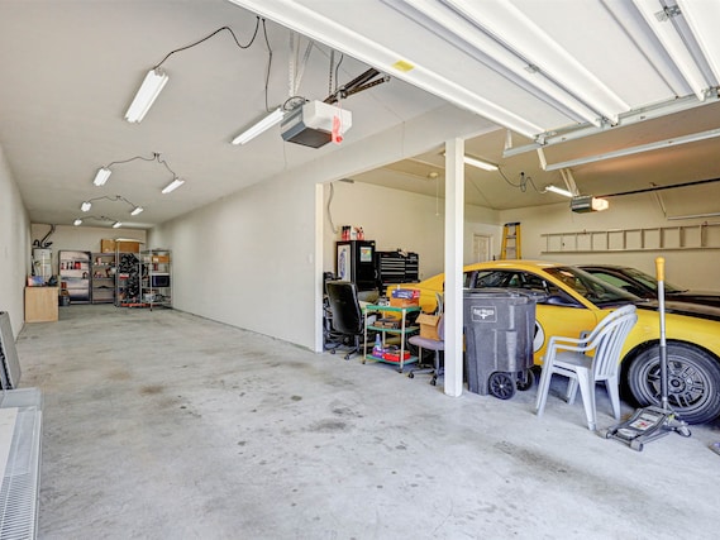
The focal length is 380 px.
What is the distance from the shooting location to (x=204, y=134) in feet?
15.2

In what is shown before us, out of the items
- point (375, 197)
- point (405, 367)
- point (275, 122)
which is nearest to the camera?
point (275, 122)

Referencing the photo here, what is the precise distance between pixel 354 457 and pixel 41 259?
12.8m

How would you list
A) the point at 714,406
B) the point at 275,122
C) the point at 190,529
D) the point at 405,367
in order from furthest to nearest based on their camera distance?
the point at 405,367, the point at 275,122, the point at 714,406, the point at 190,529

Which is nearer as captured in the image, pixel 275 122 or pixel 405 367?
pixel 275 122

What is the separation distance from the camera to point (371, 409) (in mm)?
3314

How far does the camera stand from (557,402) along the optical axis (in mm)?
3515

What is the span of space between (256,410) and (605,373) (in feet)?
9.29

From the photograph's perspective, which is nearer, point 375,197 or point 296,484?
point 296,484

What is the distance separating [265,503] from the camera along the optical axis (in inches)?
77.0

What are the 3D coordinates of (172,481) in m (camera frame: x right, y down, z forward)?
(-1.08, 1.22, 2.15)

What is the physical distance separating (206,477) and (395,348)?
293cm

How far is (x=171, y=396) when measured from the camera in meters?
3.59

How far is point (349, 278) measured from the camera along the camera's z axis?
6268 millimetres

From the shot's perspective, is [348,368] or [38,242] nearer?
[348,368]

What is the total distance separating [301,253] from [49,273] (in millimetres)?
10151

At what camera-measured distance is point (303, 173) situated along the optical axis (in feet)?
19.2

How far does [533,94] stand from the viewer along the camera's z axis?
2430 mm

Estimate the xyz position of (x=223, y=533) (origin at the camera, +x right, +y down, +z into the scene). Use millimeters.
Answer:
(-632, 1213, 1731)

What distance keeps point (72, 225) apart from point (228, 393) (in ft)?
42.3

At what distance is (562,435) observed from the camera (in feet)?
9.29

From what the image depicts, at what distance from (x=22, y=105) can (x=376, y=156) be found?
12.3ft

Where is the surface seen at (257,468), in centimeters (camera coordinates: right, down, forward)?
(-63, 121, 230)
